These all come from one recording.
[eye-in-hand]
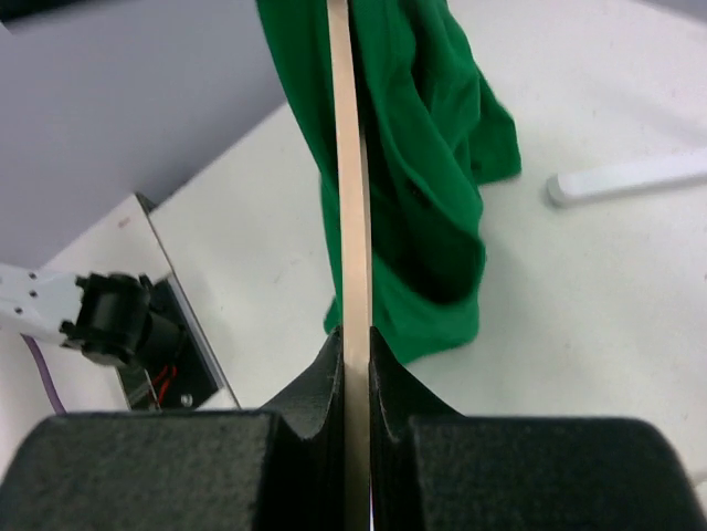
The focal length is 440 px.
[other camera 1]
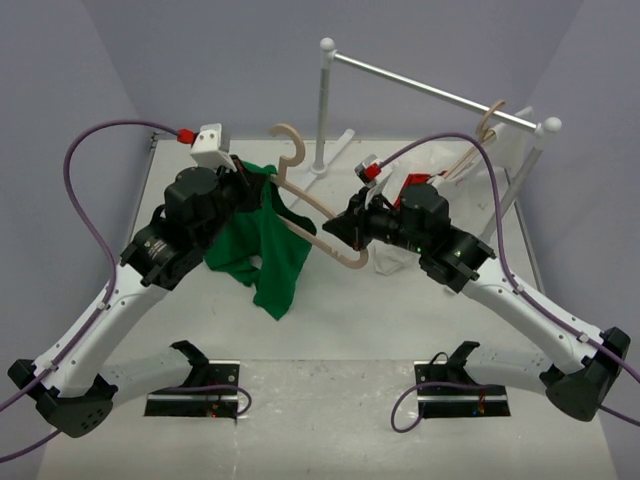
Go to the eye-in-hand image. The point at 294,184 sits 612 mm from the camera.
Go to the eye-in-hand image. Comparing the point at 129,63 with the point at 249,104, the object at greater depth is the point at 249,104.
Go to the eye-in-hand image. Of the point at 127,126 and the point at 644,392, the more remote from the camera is the point at 127,126.
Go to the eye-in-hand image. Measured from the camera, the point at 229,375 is 517 mm away.
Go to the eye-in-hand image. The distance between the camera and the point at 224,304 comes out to 564 mm.
